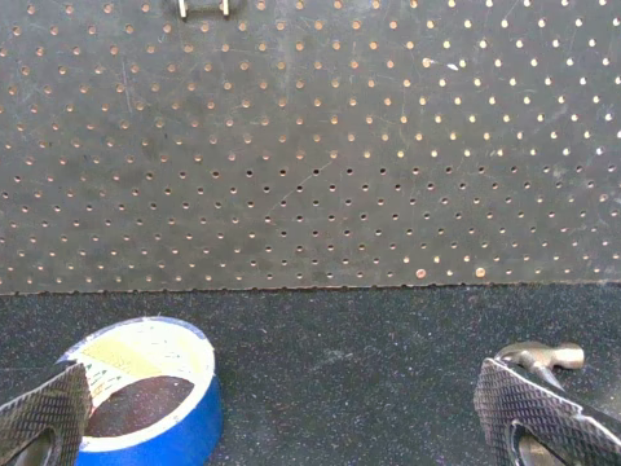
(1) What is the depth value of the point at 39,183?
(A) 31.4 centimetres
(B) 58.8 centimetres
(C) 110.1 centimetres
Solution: A
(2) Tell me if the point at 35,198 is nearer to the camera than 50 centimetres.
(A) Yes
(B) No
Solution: A
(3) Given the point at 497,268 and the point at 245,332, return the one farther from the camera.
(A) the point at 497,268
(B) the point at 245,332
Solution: A
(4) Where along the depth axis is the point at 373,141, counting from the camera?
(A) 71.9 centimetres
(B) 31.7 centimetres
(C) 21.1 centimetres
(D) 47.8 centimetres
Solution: B
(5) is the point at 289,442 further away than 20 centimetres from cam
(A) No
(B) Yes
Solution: B
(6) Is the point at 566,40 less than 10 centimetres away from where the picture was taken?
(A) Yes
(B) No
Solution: B
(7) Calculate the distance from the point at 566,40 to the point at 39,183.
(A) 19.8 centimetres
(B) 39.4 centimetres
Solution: B
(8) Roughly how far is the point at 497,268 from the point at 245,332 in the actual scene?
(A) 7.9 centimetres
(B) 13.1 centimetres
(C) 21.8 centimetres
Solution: C
